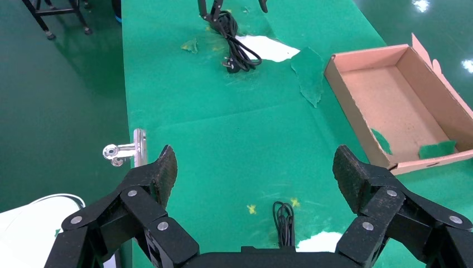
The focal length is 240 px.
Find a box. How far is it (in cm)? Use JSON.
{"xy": [399, 100], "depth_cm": 47.6}
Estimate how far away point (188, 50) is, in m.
0.518
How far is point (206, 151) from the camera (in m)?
0.405
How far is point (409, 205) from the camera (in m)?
0.097
